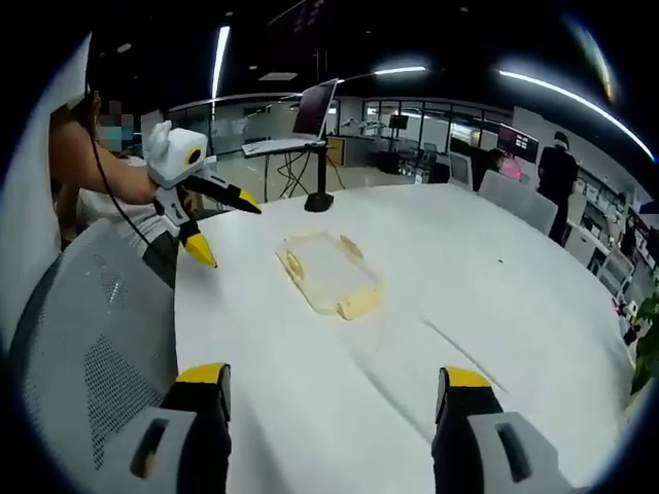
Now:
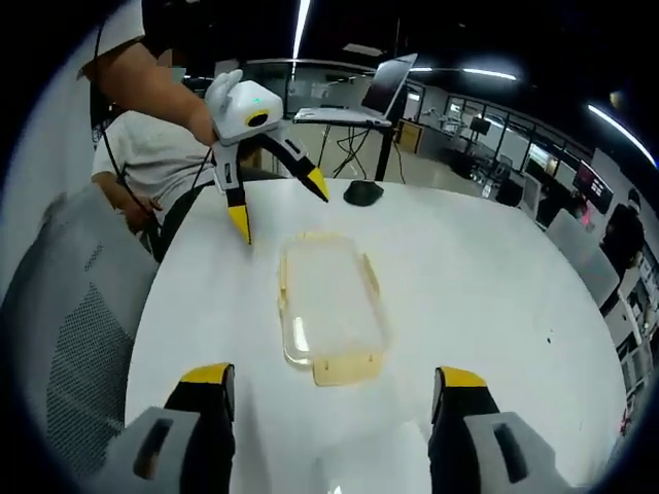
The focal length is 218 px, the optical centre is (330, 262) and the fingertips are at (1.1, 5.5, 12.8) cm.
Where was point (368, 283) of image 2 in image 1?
[350, 254]
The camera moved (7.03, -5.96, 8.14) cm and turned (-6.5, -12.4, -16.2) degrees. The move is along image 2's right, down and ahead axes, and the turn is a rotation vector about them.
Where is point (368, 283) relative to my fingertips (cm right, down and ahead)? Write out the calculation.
In image 1: (350, 254)
Lens distortion: small
With the camera's turn undone = (350, 254) rotated by (6.5, 12.4, 16.2) degrees = (404, 241)
Parallax in y = 241 - 283 = -42 px
Pixels from centre = 241 - 262 = -21 px
Depth = (focal length * move down - pixels from centre * move ahead) / parallax = (218 * (-5.96) - (-21) * 8.14) / (-42) = (-1299.28 - (-170.94)) / (-42) = -1128.34 / (-42) = 26.9 cm
Right of the camera = (x - centre x) * depth / focal length = (368 - 330) * 26.9 / 218 = 4.7 cm
Down from the camera = (y - centre y) * depth / focal length = (283 - 262) * 26.9 / 218 = 2.6 cm
Offset = (right, down, depth) - fingertips = (4.7, 2.6, 26.9) - (1.1, 5.5, 12.8) = (3.6, -2.9, 14.1) cm
Between the fingers? no
